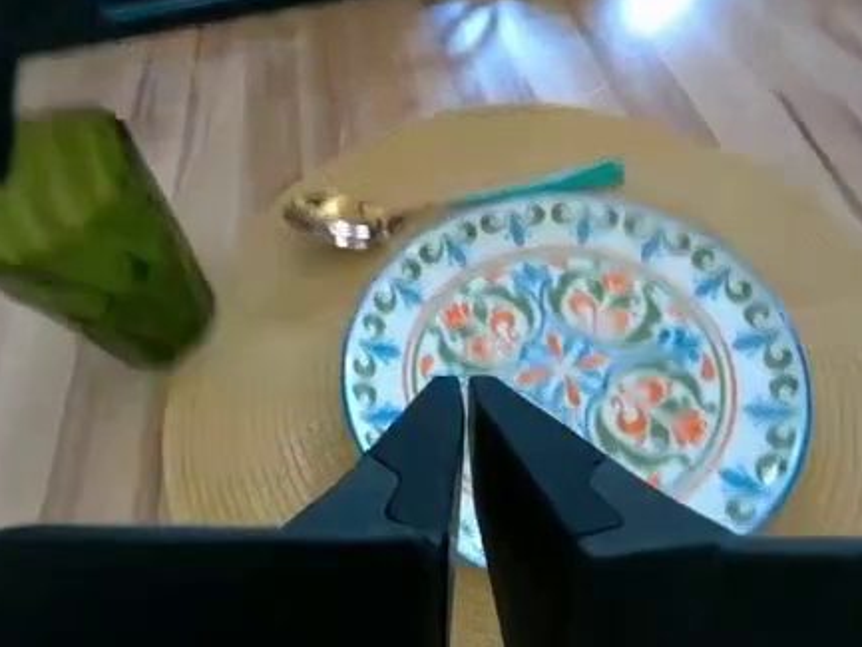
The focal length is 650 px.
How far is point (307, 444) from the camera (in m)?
0.29
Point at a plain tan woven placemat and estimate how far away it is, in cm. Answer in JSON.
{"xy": [257, 446], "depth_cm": 29.8}
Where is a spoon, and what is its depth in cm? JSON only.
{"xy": [347, 221], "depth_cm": 36.1}
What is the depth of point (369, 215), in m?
0.37
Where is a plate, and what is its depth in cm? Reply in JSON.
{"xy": [568, 295], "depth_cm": 32.1}
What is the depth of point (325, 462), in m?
0.29
